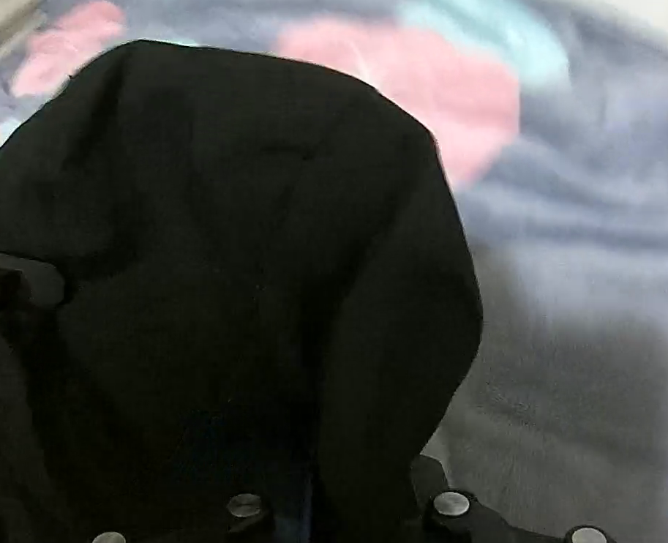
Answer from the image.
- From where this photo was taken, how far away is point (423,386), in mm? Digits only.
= 99
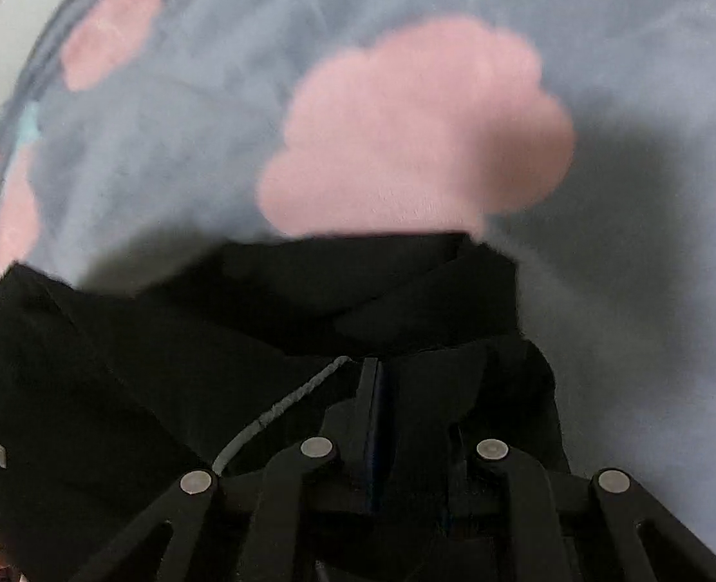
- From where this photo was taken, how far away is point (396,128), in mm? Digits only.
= 187
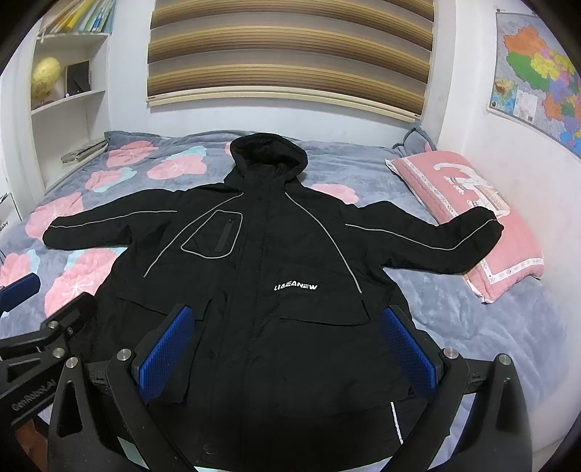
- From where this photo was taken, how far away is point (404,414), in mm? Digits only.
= 202
